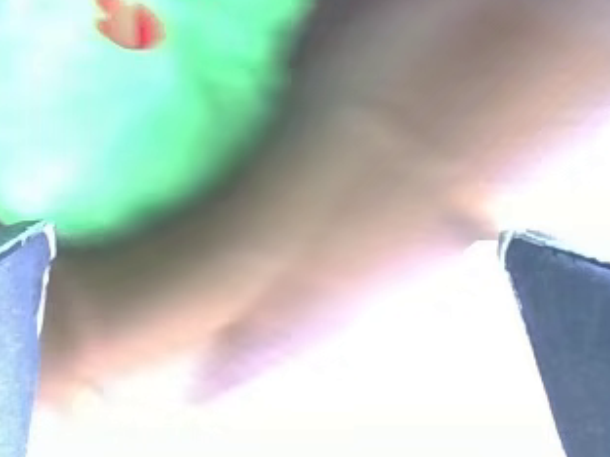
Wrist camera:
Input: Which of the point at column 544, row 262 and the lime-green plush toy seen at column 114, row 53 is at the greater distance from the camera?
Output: The lime-green plush toy seen at column 114, row 53.
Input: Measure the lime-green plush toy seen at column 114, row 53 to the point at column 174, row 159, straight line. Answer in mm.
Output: 27 millimeters.
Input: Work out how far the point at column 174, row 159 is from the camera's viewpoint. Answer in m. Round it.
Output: 0.17 meters.
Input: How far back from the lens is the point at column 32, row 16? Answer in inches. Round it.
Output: 6 inches.
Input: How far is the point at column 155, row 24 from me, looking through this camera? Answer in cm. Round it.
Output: 17 centimeters.
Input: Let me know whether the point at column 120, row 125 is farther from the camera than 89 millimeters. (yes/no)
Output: Yes.
